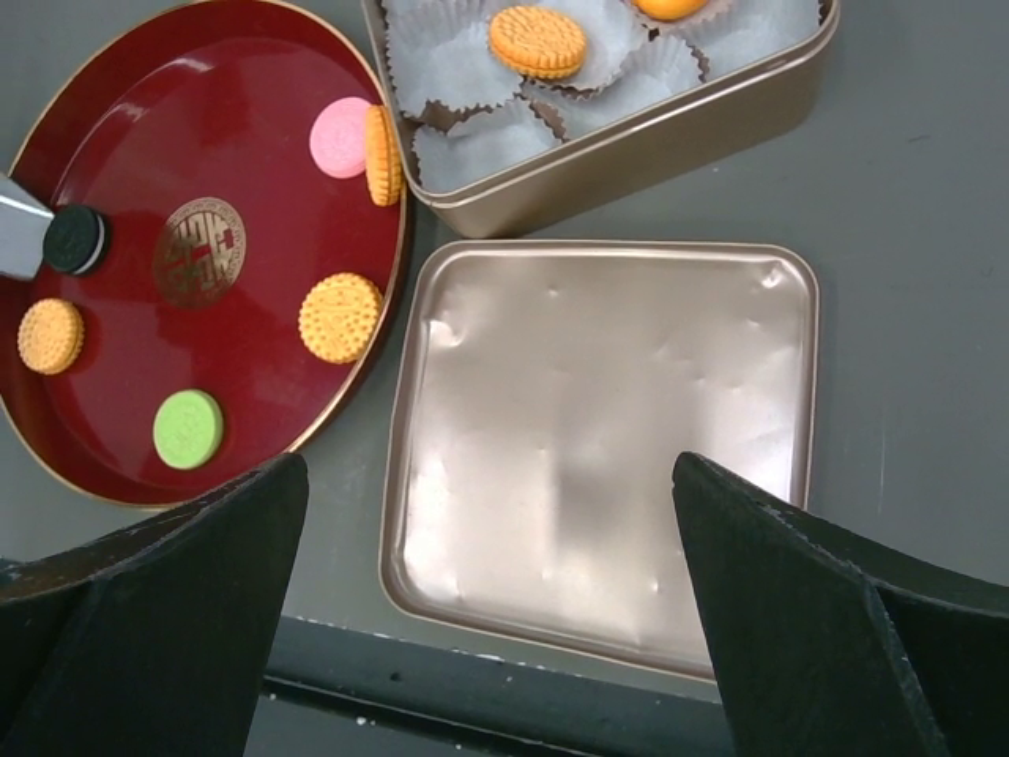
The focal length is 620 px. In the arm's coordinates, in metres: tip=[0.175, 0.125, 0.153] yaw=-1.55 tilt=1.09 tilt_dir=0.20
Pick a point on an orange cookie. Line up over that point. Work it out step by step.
Orange cookie: at (533, 40)
Going straight down, the gripper lands at: (593, 483)
Gap right in the image ≈ -0.018 m
Gap up in the image ≈ 0.213 m
Image right, in the arm's axes = (cos(yaw), sin(yaw)) = (cos(-1.55), sin(-1.55)) = (0.021, -1.000)
Image up, in the arm's axes = (-sin(yaw), cos(yaw)) = (1.000, 0.021)
Move = gap right × image right + gap up × image up = -0.018 × (0.021, -1.000) + 0.213 × (1.000, 0.021) = (0.213, 0.022) m
Goal = tip + move = (0.175, 0.125) + (0.213, 0.022) = (0.388, 0.147) m
Length of the move = √(0.213² + 0.022²) = 0.214 m
Lined up already (within 0.02 m)? 0.214 ≥ 0.02, so no
